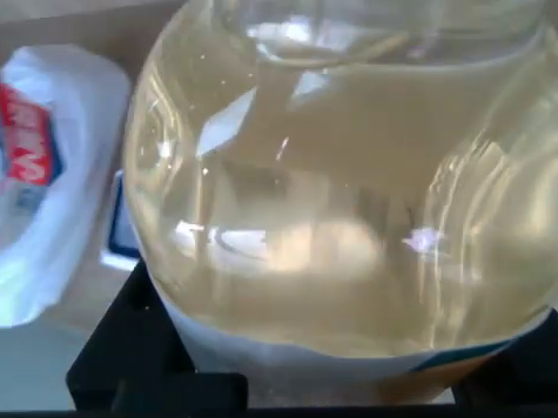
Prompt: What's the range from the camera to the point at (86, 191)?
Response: 17.9 inches

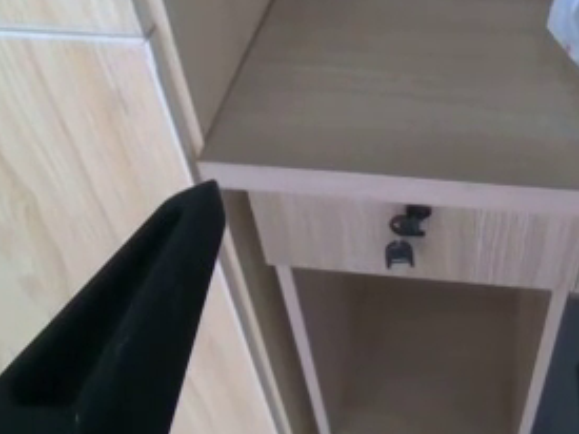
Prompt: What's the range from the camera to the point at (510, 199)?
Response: 20.4 inches

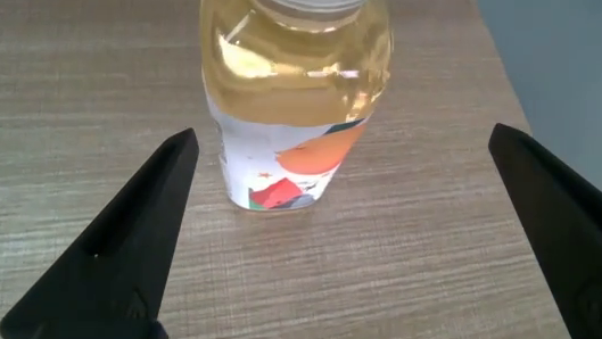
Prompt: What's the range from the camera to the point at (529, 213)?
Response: 3.9 inches

